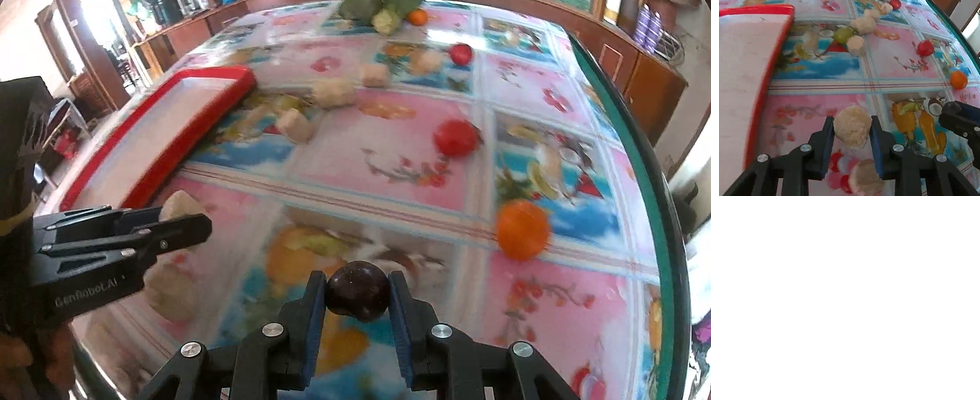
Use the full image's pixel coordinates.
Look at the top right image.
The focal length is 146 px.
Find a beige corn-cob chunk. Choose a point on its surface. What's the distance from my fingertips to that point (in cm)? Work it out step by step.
Where the fingertips would meet: at (850, 120), depth: about 13.1 cm
Beige corn-cob chunk: at (851, 127), depth: about 9.7 cm
Forward = object depth - fingertip depth = 9.7 - 13.1 = -3.4 cm
Right of the fingertips: about 0.0 cm
Down from the fingertips: about -0.4 cm
Total distance = sqrt(forward^2 + right^2 + down^2) = sqrt((-3.4)^2 + 0.0^2 + (-0.4)^2) = 3.4 cm
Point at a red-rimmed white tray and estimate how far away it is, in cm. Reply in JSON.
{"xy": [774, 52], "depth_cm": 14.6}
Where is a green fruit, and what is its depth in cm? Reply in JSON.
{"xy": [843, 35], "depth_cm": 19.9}
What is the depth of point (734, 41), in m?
0.176
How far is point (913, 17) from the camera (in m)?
0.330
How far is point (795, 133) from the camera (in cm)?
13.4
